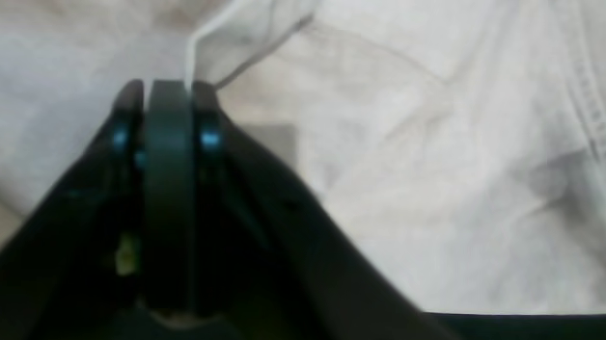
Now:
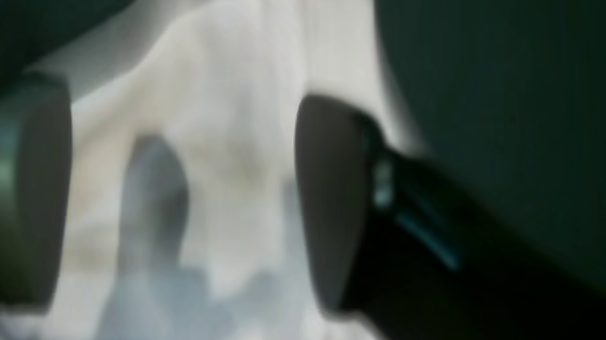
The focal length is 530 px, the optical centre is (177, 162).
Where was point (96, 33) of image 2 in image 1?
out of view
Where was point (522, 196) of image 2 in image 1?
out of view
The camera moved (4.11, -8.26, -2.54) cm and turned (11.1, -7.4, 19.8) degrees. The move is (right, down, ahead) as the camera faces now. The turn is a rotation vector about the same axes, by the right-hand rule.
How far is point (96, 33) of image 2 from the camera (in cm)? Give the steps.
In image 1: out of view, so can't triangulate
Depth by eye ≈ 18.1 cm
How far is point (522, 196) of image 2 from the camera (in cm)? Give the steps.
In image 1: out of view, so can't triangulate
Depth by eye ≈ 17.3 cm
